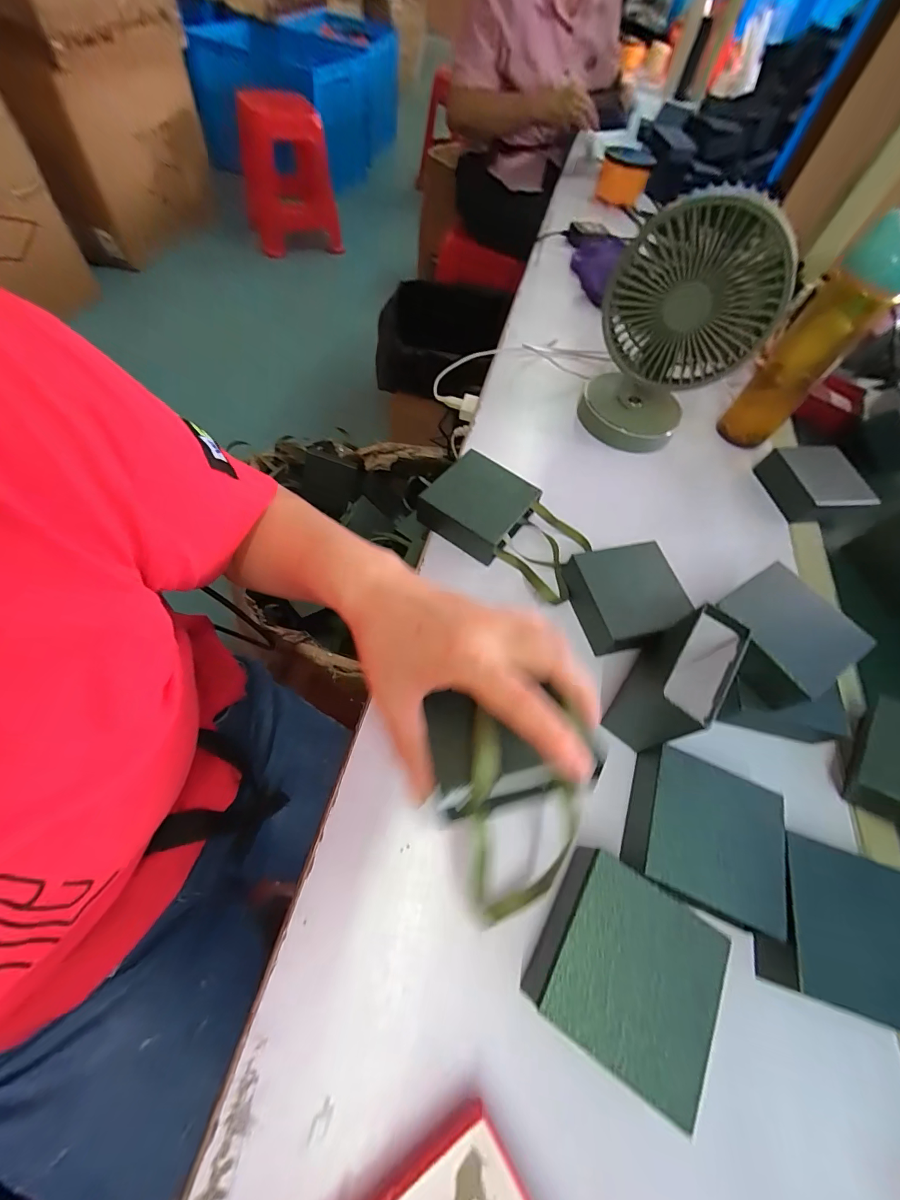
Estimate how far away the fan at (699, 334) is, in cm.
46.2
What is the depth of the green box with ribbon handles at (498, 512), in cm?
41.1
